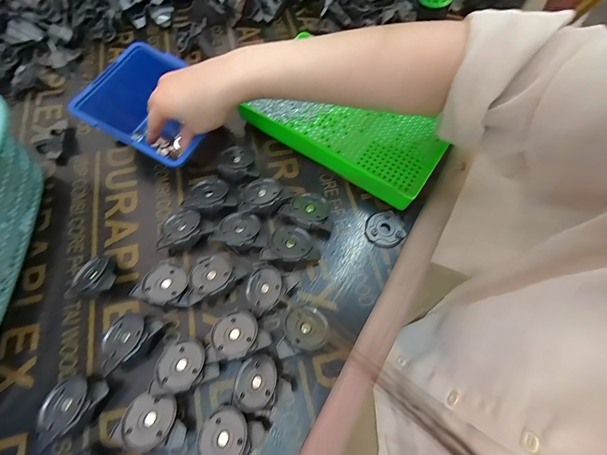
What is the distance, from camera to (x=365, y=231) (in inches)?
12.43

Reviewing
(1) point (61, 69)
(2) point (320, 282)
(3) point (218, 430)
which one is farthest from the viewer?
(1) point (61, 69)

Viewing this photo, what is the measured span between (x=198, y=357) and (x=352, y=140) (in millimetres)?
288

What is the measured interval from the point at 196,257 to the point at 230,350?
111 millimetres

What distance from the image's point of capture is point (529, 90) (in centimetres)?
20.3

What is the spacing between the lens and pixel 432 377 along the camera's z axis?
319mm

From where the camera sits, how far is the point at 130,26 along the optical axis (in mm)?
450

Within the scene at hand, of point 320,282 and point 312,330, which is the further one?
point 320,282

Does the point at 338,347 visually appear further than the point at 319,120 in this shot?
No

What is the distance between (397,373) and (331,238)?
20.6cm

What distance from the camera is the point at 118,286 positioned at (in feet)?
0.969

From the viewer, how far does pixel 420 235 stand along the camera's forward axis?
31.2 cm

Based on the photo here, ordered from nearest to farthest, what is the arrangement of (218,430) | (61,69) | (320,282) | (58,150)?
(218,430), (320,282), (58,150), (61,69)

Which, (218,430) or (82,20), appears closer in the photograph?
(218,430)

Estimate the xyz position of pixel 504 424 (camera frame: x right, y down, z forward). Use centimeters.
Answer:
(15.3, 15.0, 21.6)

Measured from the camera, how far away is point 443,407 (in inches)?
11.35

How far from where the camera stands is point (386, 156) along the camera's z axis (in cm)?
34.0

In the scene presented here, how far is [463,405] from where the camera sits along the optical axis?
10.42 inches

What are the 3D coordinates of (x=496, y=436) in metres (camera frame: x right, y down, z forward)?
(0.149, 0.161, 0.218)

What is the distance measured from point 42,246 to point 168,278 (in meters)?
0.159

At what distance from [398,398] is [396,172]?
0.278 meters

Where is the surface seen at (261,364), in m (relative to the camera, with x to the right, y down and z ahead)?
(-0.038, 0.124, 0.255)

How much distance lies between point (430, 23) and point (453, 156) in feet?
0.489
